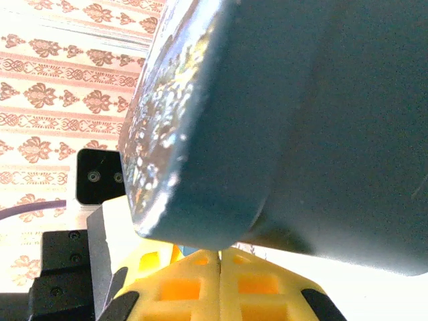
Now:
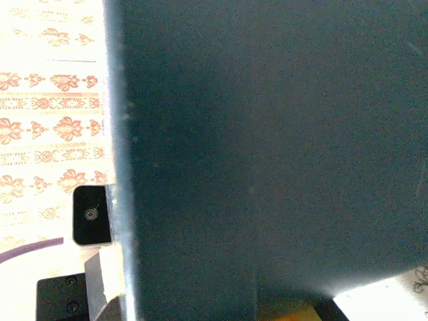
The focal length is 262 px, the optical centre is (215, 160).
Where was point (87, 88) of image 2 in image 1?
[120, 66]
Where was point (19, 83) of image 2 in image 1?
[59, 52]
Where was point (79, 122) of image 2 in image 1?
[109, 97]
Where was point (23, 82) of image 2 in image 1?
[62, 52]
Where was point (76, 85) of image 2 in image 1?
[110, 62]
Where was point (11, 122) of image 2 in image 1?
[46, 87]
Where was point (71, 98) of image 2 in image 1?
[104, 73]
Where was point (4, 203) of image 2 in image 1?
[30, 163]
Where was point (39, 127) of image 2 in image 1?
[70, 96]
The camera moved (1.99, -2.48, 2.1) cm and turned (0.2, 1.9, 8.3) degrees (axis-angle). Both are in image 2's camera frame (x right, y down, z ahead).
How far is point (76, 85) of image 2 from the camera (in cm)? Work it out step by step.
In image 1: (110, 62)
Lens distortion: small
With the camera's turn undone = (110, 62) rotated by (-0.2, -1.9, -8.3) degrees = (87, 79)
Shift in x = 87 - 76 = 11 px
Pixels from centre = 87 - 215 = -128 px
Depth = (focal length * move right - pixels from centre * move ahead) / shift = (262 * 1.99 - (-128) * 2.1) / 11 = (521.38 - (-268.8)) / 11 = 790.18 / 11 = 71.8 cm
